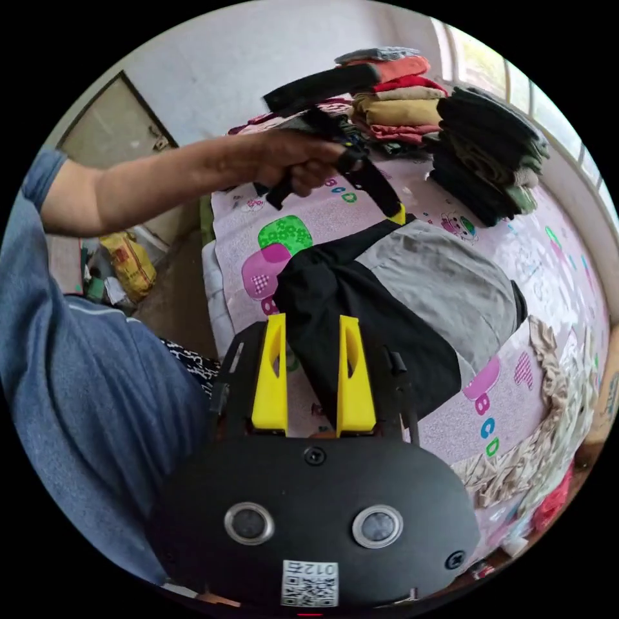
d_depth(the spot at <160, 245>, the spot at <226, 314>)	48.0 inches.
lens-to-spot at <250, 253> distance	20.1 inches.
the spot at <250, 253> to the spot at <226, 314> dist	7.7 inches.
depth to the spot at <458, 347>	10.5 inches.
